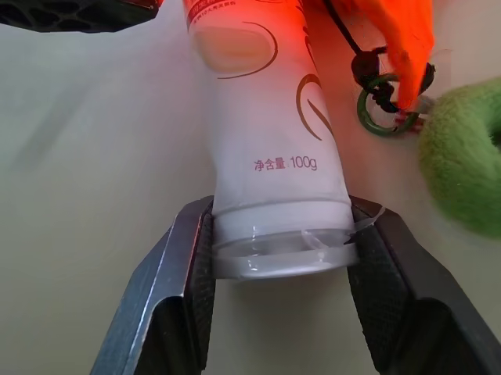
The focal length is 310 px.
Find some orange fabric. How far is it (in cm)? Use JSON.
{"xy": [405, 48], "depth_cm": 9.0}
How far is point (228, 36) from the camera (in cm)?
9.6
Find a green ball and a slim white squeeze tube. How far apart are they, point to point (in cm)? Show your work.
Green ball: at (459, 155), depth ≈ 8.8 cm
Slim white squeeze tube: at (282, 208), depth ≈ 7.5 cm
Difference across the image ≈ 5.4 cm
Depth difference = 8.8 − 7.5 = 1.3 cm
Total distance = √(difference across the image² + depth difference²) = √(5.4² + 1.3²) = 5.6 cm
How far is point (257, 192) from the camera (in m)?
0.077
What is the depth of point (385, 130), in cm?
11.4
